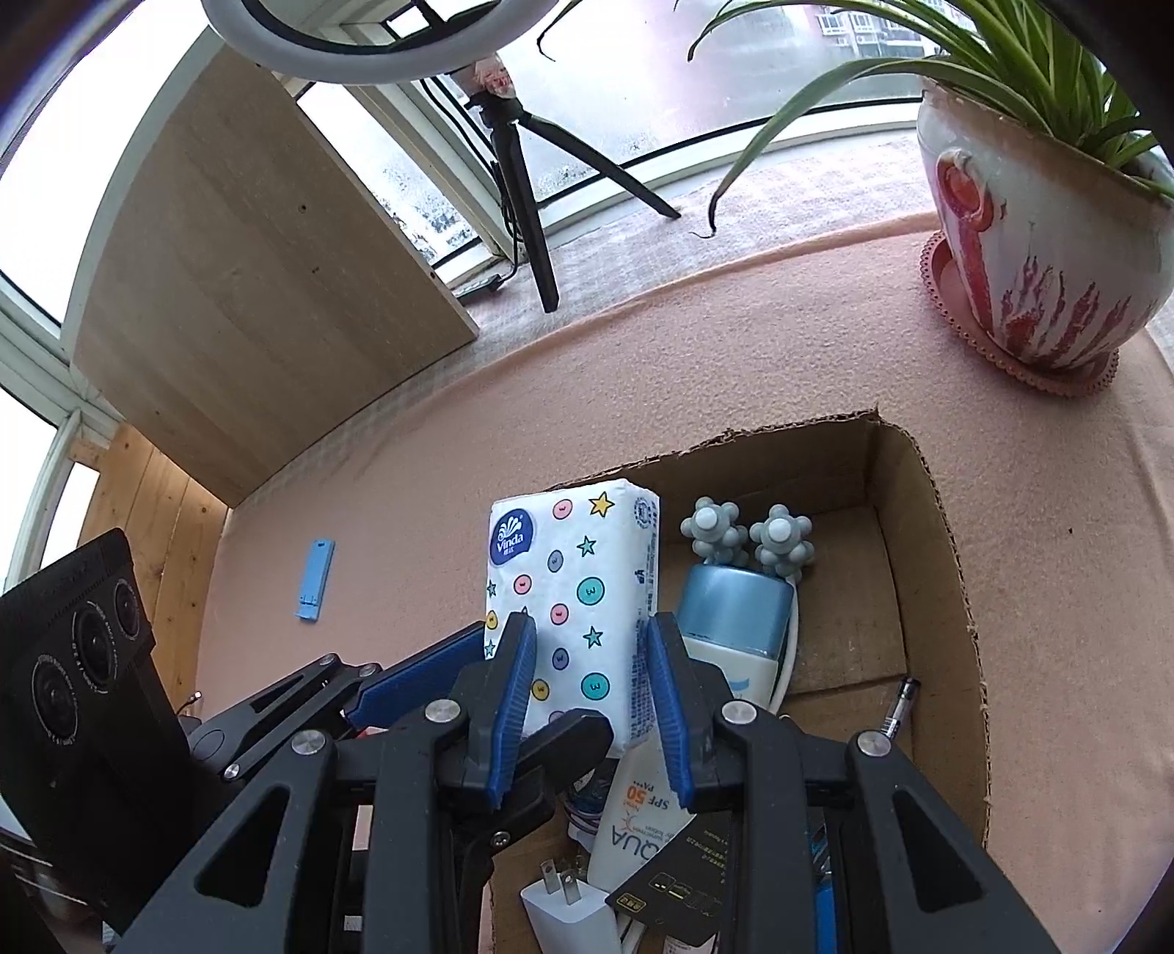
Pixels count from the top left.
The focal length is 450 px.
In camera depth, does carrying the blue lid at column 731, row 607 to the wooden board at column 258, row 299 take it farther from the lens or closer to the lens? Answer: farther
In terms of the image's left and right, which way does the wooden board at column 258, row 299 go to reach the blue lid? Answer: right
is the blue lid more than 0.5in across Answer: Yes
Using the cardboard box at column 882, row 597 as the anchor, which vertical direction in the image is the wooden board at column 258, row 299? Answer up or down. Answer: up
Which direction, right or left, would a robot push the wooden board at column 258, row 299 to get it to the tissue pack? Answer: right
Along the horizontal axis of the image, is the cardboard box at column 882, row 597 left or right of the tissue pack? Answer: right
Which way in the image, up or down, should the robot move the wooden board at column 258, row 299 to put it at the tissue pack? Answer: down
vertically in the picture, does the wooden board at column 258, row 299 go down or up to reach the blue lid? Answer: down
